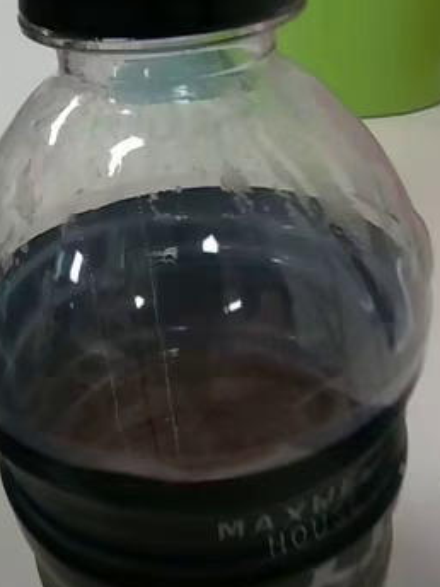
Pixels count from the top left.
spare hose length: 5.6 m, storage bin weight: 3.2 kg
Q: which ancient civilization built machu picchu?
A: the inca
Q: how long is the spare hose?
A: the spare hose is 5.6 m long.
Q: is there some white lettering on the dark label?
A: yes, there's white lettering on the dark label.
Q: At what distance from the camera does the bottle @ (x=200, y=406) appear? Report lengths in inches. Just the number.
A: 2.9
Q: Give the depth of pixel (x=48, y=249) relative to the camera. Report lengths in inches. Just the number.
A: 3.0
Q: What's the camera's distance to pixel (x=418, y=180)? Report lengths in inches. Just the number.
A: 14.9
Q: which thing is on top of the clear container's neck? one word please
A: cap
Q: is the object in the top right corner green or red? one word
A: green
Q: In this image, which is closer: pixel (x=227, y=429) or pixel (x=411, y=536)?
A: pixel (x=227, y=429)
